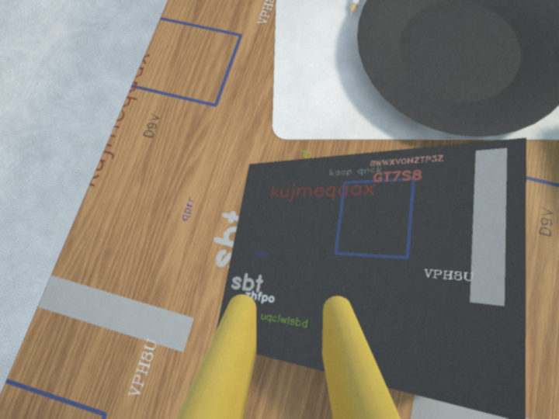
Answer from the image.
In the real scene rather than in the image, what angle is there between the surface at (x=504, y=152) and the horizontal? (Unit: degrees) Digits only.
31
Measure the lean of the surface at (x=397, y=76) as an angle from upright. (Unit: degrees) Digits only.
68
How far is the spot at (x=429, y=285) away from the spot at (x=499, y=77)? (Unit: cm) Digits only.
22.8
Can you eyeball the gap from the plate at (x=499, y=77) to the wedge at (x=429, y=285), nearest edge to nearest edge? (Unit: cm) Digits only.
4.2
